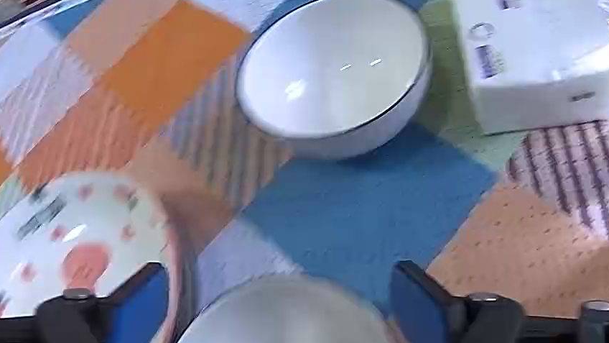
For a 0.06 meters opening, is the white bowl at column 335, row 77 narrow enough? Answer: no
